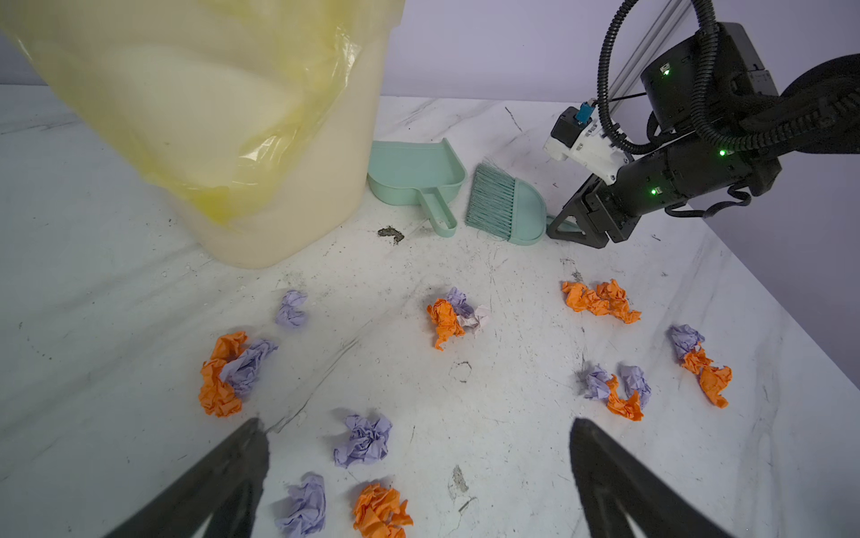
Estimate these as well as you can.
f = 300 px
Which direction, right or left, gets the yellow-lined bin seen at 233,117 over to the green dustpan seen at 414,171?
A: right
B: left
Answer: A: right
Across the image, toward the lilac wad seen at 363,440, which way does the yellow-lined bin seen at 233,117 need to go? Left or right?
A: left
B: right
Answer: B: right
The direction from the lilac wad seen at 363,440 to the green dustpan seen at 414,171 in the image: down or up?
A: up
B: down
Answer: A: up
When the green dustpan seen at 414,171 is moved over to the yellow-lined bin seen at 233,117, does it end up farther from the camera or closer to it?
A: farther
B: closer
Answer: B: closer
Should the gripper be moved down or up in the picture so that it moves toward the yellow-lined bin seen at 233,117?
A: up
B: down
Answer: A: up
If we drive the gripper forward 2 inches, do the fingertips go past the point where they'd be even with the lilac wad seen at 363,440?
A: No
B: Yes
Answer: A: No
